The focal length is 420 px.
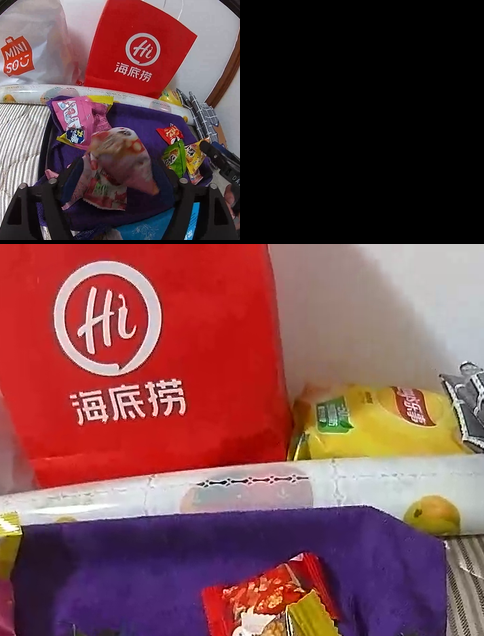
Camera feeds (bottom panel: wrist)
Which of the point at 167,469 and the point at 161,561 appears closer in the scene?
the point at 161,561

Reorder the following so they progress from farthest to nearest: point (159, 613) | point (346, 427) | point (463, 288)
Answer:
1. point (463, 288)
2. point (346, 427)
3. point (159, 613)

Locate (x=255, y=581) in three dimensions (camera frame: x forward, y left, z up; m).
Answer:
(0.205, -0.007, -0.073)

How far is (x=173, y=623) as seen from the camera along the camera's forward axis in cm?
21.3

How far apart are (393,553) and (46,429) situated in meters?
0.28

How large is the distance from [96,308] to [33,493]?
0.478 feet

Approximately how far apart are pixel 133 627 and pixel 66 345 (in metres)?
0.20

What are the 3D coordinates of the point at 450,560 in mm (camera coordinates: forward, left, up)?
(235, -134, -72)

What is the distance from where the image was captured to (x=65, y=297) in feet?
0.87

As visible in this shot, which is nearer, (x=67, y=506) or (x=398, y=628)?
(x=398, y=628)

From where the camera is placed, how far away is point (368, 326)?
37.5cm

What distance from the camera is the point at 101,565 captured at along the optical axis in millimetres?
258

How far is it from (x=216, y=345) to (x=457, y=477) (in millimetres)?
178

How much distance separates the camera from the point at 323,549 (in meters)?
0.23

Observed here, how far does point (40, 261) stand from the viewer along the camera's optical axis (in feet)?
0.83

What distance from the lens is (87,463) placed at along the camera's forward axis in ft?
1.07

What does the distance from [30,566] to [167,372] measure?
0.17 metres

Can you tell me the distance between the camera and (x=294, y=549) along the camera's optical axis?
235mm

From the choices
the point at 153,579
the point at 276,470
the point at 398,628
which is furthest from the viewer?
the point at 276,470

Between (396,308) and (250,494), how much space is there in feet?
0.78

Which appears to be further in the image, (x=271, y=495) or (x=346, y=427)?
(x=346, y=427)

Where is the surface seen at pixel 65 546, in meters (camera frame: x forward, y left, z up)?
(0.262, 0.122, -0.069)

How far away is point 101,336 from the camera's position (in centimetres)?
27.6
